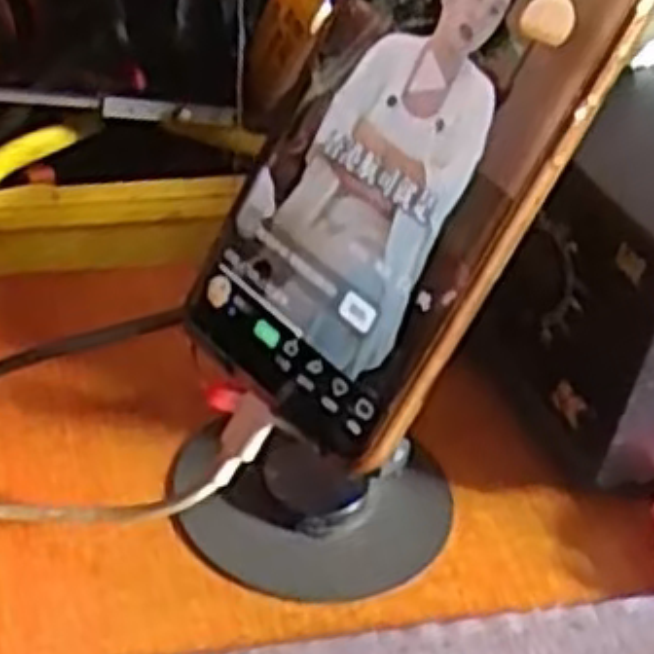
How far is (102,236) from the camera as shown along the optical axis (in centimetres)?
47.7

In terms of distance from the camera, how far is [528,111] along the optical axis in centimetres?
28.0

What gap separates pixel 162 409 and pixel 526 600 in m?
0.126

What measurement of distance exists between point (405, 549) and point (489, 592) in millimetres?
26

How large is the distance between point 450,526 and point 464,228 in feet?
0.375

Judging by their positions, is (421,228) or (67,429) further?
(67,429)

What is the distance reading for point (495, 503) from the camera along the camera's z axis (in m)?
0.381

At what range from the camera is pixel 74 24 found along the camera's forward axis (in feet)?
1.916

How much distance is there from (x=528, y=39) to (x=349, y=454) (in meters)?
0.105

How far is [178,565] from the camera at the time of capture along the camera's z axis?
342mm

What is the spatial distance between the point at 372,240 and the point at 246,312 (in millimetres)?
43

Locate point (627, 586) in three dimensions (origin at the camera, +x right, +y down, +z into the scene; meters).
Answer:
(0.085, 0.074, 0.357)

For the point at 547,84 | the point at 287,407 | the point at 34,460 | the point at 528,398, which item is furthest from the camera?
the point at 528,398

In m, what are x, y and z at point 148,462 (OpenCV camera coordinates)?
(-0.055, 0.042, 0.376)

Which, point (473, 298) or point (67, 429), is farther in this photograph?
point (67, 429)

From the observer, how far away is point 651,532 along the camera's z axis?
1.202ft

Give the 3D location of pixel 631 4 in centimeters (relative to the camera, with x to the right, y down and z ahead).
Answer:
(6.4, -6.8, 26.9)

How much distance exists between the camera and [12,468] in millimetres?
369

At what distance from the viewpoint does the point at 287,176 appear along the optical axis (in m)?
0.321

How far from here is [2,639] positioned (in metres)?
0.324

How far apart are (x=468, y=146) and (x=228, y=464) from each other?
10.4 centimetres

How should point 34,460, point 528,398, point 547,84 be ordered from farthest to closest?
1. point 528,398
2. point 34,460
3. point 547,84

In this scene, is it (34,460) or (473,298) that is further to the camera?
(34,460)
